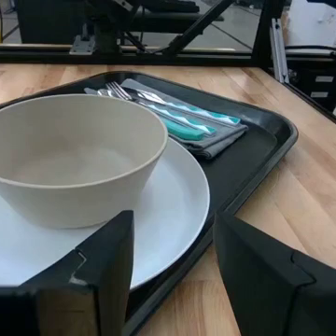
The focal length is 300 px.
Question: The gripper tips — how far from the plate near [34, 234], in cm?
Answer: Around 17.7 cm, I'd say.

